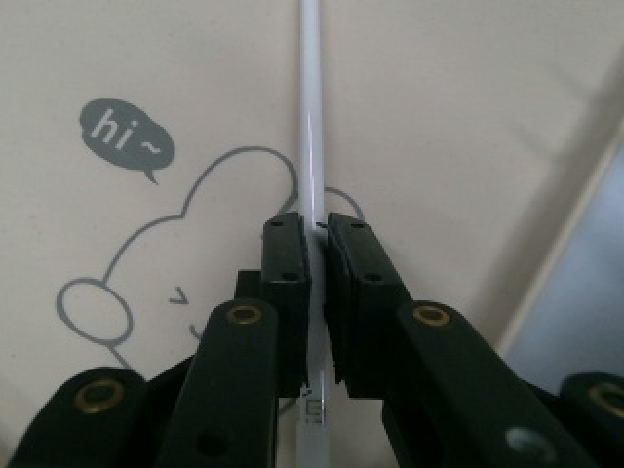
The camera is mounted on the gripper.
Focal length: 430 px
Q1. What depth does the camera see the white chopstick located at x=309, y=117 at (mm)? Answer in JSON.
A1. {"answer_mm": 124}

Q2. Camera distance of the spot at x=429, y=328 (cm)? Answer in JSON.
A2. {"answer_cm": 6.9}

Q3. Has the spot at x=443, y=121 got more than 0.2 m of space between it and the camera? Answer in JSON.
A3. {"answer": false}

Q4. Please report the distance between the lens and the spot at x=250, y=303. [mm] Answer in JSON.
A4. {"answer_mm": 74}

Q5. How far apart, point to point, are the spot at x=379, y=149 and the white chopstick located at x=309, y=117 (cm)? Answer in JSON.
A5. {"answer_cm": 2.2}

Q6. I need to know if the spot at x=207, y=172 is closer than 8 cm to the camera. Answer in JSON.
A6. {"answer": false}

